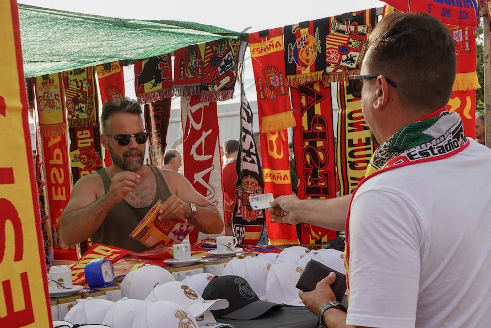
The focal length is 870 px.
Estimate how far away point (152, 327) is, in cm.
238.6
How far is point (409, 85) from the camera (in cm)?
201.3
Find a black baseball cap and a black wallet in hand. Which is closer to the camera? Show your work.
Black baseball cap: pixel (236, 299), depth ~ 291.5 cm
Black wallet in hand: pixel (319, 275), depth ~ 236.8 cm
Compare the depths: 236.8 < 291.5
Closer: black wallet in hand
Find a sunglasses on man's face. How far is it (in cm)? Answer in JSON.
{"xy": [360, 81], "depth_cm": 212.8}
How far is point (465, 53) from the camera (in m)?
4.197
